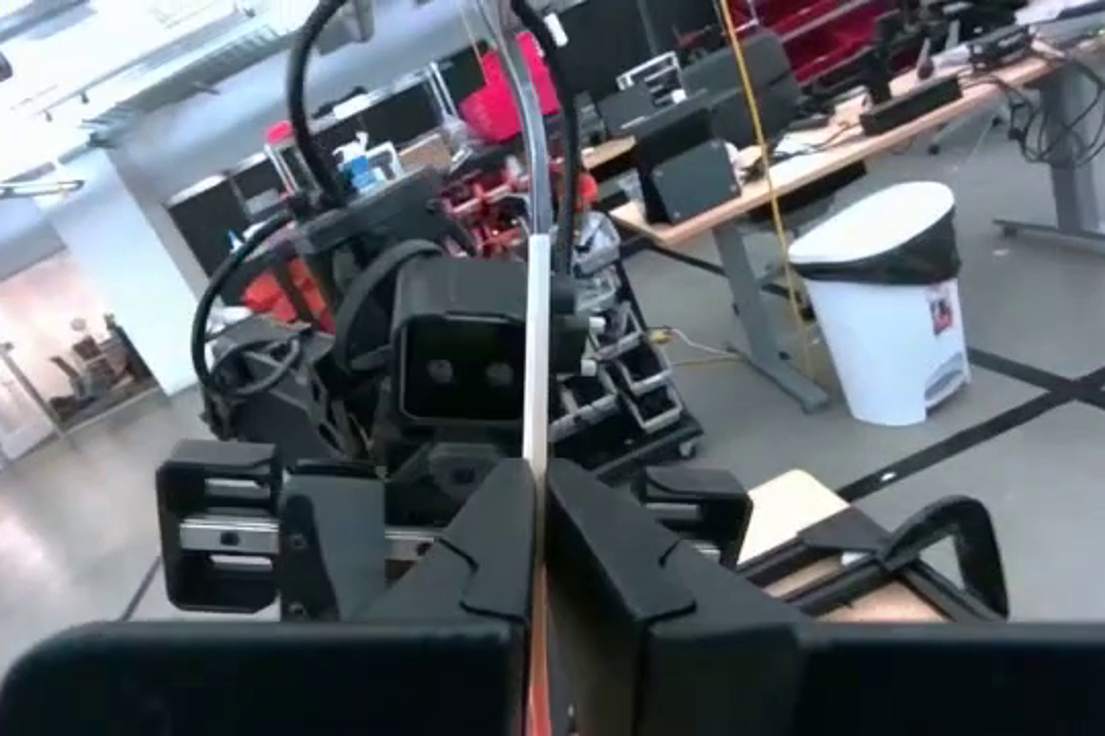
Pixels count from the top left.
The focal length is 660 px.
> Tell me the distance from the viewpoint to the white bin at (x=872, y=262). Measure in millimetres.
1725
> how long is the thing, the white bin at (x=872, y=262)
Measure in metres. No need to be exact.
0.64
